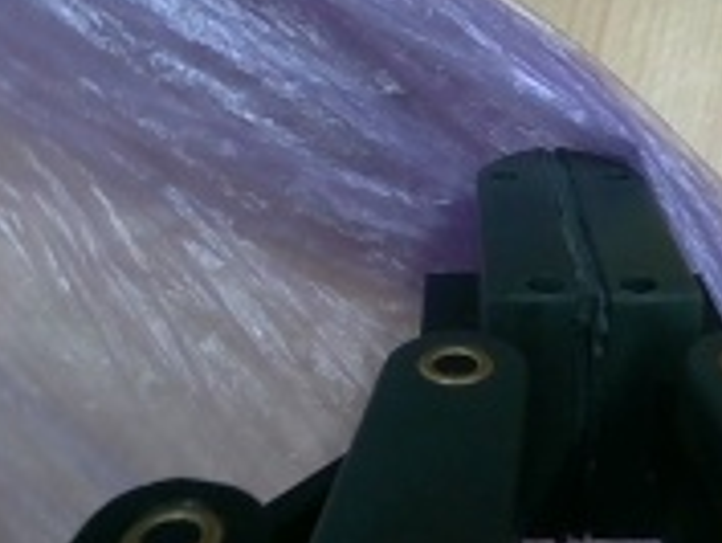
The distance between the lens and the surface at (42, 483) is 99mm.
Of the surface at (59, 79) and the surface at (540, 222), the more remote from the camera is the surface at (59, 79).
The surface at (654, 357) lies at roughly 75mm from the camera.
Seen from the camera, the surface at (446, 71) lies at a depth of 105mm.
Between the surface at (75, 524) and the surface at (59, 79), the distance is 51mm.
